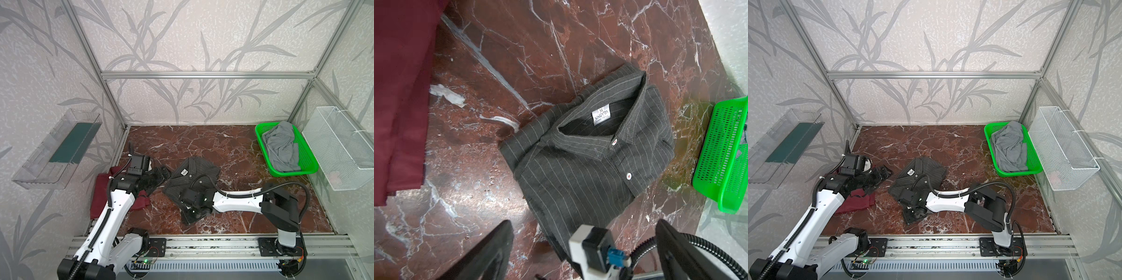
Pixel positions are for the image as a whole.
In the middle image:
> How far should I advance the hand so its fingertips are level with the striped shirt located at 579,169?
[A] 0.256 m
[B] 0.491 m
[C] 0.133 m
[C] 0.133 m
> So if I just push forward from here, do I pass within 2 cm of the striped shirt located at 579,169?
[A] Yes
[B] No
[B] No
